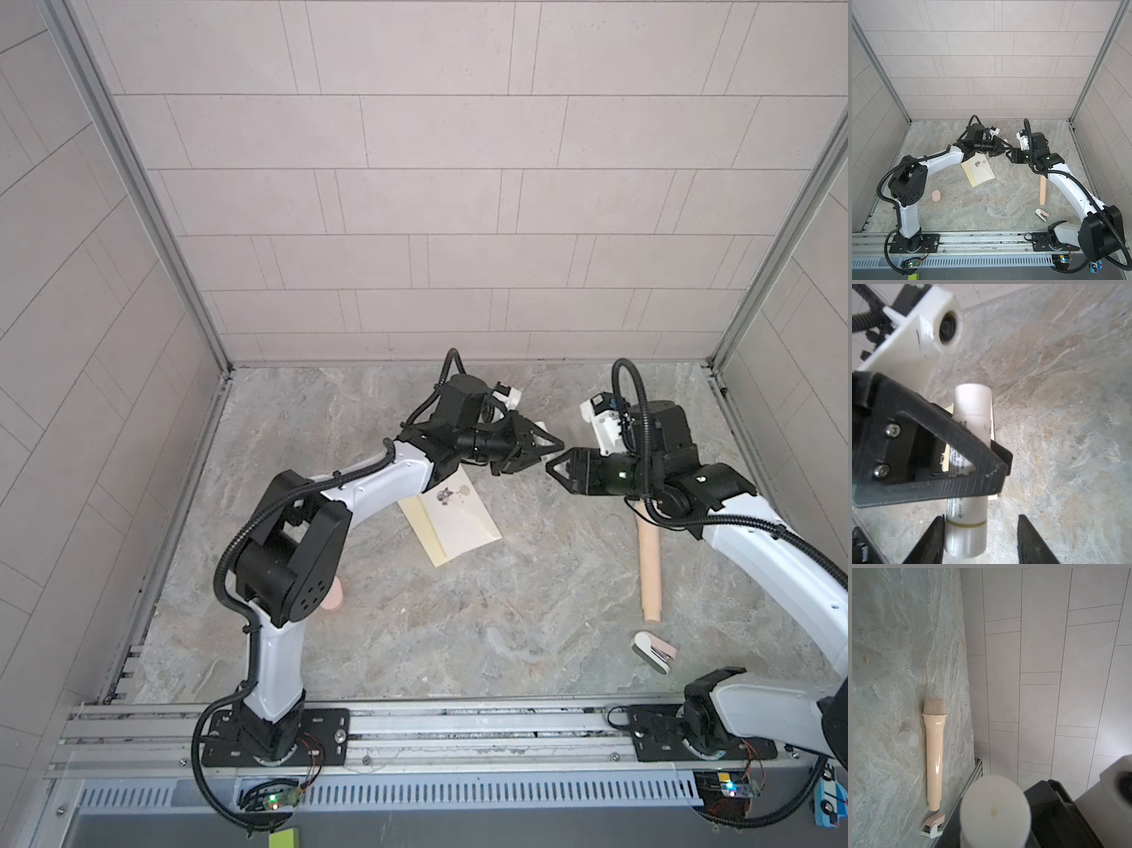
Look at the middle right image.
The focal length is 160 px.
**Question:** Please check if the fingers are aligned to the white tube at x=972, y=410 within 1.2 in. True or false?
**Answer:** false

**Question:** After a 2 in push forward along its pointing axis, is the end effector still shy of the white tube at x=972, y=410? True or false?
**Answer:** false

